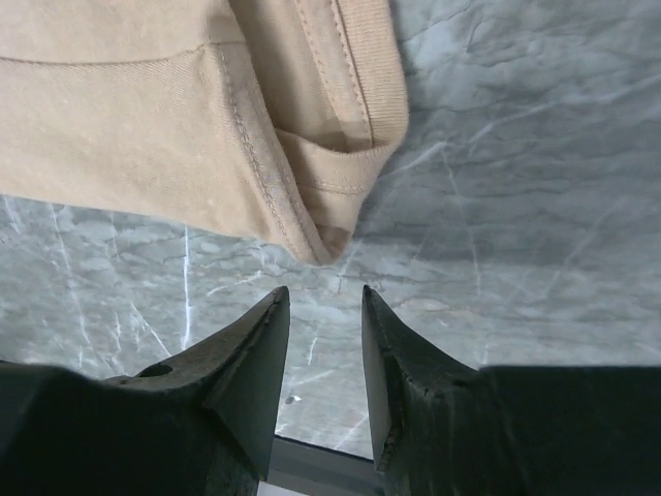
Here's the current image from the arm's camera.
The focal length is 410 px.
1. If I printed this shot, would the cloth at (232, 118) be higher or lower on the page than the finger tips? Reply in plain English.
In the shot, the cloth at (232, 118) appears higher than the finger tips.
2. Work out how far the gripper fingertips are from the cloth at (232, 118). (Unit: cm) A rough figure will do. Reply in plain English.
About 7 centimetres.
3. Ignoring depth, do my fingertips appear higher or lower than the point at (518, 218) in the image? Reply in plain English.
The fingertips are lower in the image.
